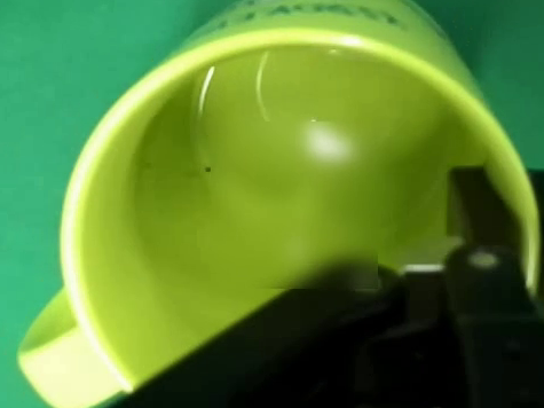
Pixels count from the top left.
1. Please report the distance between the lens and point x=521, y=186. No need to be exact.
~6 inches
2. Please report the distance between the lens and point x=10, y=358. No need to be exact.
~11 inches
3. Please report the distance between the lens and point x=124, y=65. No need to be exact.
~10 inches
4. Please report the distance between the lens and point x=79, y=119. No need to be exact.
~10 inches
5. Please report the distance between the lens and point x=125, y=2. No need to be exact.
~10 inches
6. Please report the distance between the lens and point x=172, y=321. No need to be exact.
~7 inches
